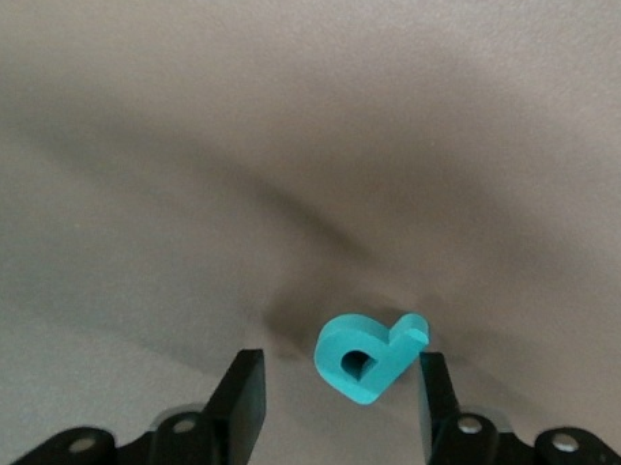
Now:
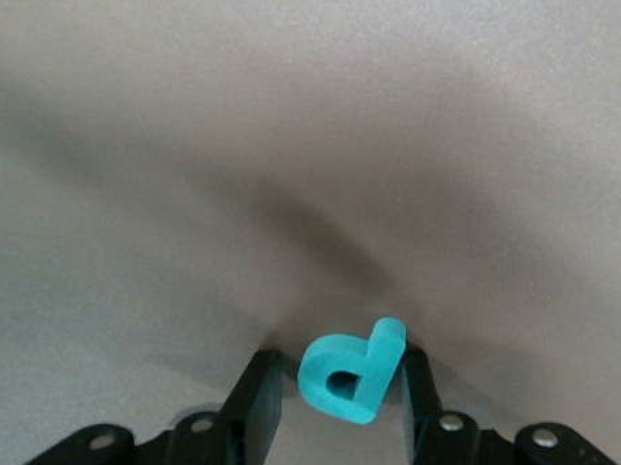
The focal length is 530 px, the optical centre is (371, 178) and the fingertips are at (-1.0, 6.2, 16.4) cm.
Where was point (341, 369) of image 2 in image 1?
[355, 345]
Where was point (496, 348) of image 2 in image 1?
[506, 337]
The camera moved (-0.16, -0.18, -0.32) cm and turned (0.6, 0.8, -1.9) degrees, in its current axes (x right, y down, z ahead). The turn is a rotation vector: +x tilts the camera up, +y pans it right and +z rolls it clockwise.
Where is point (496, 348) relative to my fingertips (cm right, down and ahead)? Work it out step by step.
Same point in image 1: (506, 337)
Lens distortion: small
With the camera's turn undone = (506, 337) rotated by (-0.6, -0.8, 1.9) degrees = (493, 347)
Parallax in x = 493 − 496 = -3 px, too small to triangulate
Depth ≈ 15.0 cm
Right of the camera = (x − centre x) × depth / focal length = (496 − 371) × 15.0 / 530 = 3.5 cm
Down from the camera = (y − centre y) × depth / focal length = (348 − 178) × 15.0 / 530 = 4.8 cm
Offset = (right, down, depth) − fingertips = (3.5, 4.8, 15.0) − (-1.0, 6.2, 16.4) = (4.5, -1.4, -1.4) cm
Is that point where the fingertips would close? maybe
